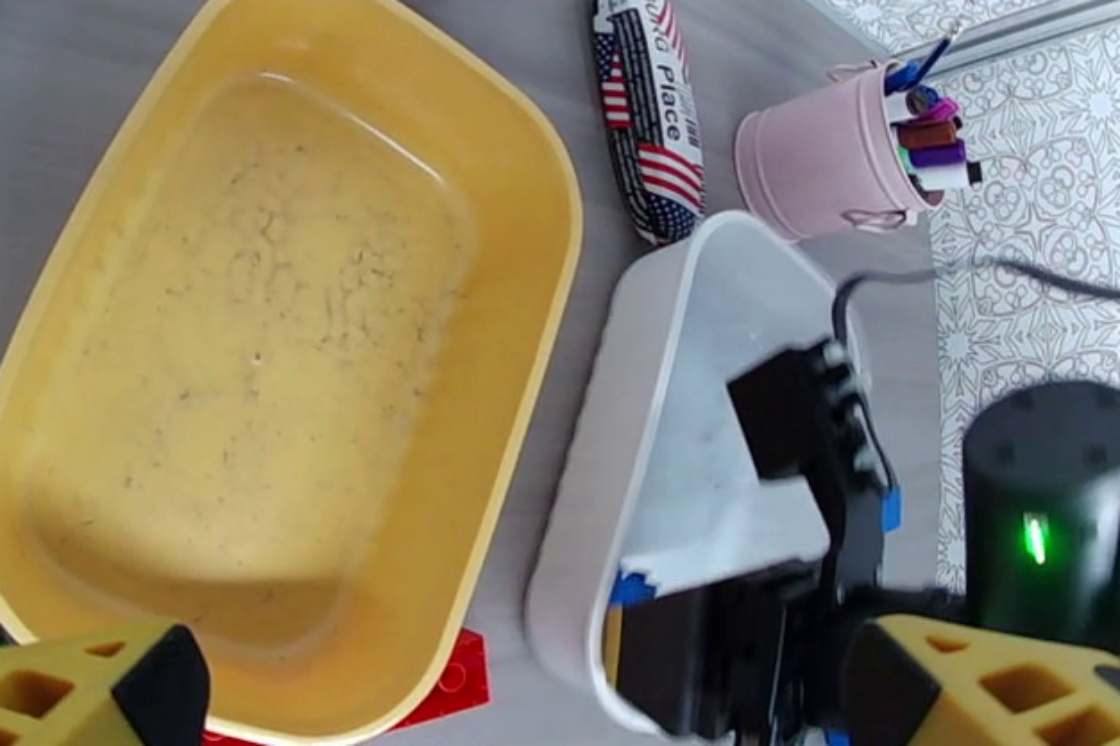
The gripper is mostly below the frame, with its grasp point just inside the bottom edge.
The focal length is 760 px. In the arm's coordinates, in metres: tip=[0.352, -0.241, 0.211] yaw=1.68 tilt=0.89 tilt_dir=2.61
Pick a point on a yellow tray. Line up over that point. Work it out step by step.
Yellow tray: at (251, 430)
Going straight down, the gripper lands at: (179, 540)
Error right in the picture ≈ 0.028 m
Error up in the picture ≈ 0.042 m
Picture right, in the arm's axes = (cos(yaw), sin(yaw)) = (cos(1.68), sin(1.68)) = (-0.109, 0.994)
Picture up, in the arm's axes = (-sin(yaw), cos(yaw)) = (-0.994, -0.109)
Move = error right * picture right + error up * picture up = 0.028 * (-0.109, 0.994) + 0.042 * (-0.994, -0.109) = (-0.045, 0.023) m
Target = tip + move = (0.352, -0.241) + (-0.045, 0.023) = (0.307, -0.218) m
Distance to move = sqrt((-0.045)^2 + 0.023^2) = 0.051 m
Already lined up (within 0.02 m)? 0.051 >= 0.02, so no
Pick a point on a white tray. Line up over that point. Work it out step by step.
White tray: at (723, 297)
Going straight down, the gripper lands at: (179, 540)
Error right in the picture ≈ 0.274 m
Error up in the picture ≈ 0.121 m
Picture right, in the arm's axes = (cos(yaw), sin(yaw)) = (cos(1.68), sin(1.68)) = (-0.109, 0.994)
Picture up, in the arm's axes = (-sin(yaw), cos(yaw)) = (-0.994, -0.109)
Move = error right * picture right + error up * picture up = 0.274 * (-0.109, 0.994) + 0.121 * (-0.994, -0.109) = (-0.150, 0.259) m
Target = tip + move = (0.352, -0.241) + (-0.150, 0.259) = (0.202, 0.018) m
Distance to move = sqrt((-0.150)^2 + 0.259^2) = 0.299 m
Already lined up (within 0.02 m)? 0.299 >= 0.02, so no
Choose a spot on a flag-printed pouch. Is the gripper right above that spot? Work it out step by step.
Flag-printed pouch: at (644, 86)
Going straight down, the gripper lands at: (179, 540)
Error right in the picture ≈ 0.206 m
Error up in the picture ≈ 0.223 m
Picture right, in the arm's axes = (cos(yaw), sin(yaw)) = (cos(1.68), sin(1.68)) = (-0.109, 0.994)
Picture up, in the arm's axes = (-sin(yaw), cos(yaw)) = (-0.994, -0.109)
Move = error right * picture right + error up * picture up = 0.206 * (-0.109, 0.994) + 0.223 * (-0.994, -0.109) = (-0.244, 0.180) m
Target = tip + move = (0.352, -0.241) + (-0.244, 0.180) = (0.108, -0.061) m
Distance to move = sqrt((-0.244)^2 + 0.180^2) = 0.303 m
Lined up (within 0.02 m)? 0.303 >= 0.02, so no
